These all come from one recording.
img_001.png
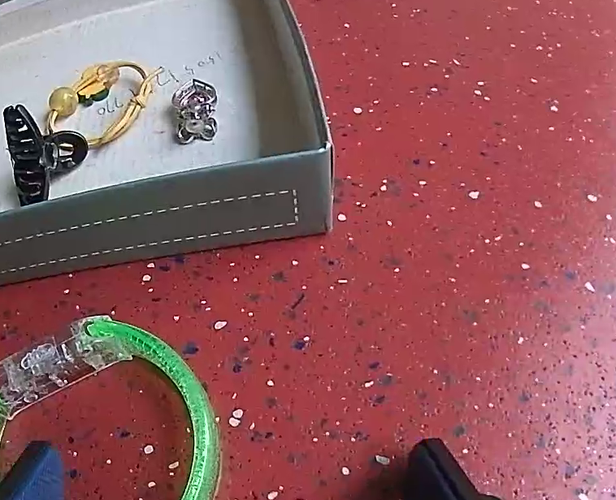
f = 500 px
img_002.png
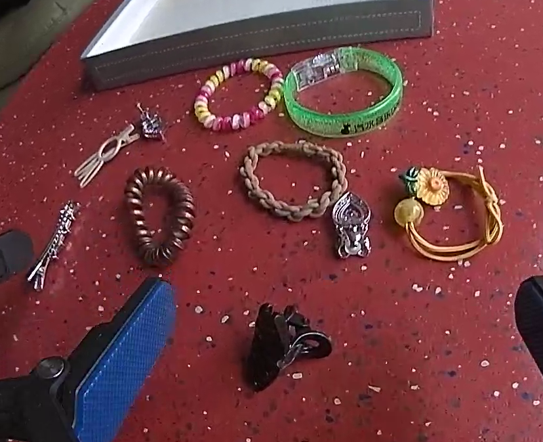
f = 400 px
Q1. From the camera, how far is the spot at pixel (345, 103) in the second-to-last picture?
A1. 20.5 cm

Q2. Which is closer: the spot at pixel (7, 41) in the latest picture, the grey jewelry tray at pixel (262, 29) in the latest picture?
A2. The grey jewelry tray at pixel (262, 29) in the latest picture

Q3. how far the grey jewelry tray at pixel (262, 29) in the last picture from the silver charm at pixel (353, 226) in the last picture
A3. 17.7 cm

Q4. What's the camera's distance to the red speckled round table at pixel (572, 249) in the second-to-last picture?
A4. 16.0 cm

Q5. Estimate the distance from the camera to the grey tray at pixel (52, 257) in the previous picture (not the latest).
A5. 14.8 cm

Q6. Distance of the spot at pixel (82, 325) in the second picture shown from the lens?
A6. 19.4 cm

